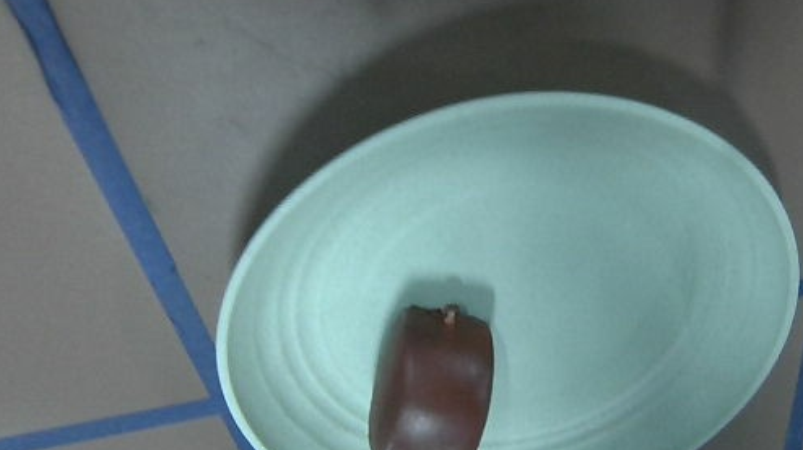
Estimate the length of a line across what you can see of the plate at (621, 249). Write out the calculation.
Actual span ≈ 18.6 cm
Opposite edges: (229, 402), (785, 216)
Span in pixels = √((785 - 229)² + (402 - 216)²) = 586 px
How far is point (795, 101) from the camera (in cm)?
25.1
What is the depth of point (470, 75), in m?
0.23
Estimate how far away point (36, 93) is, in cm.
21.0
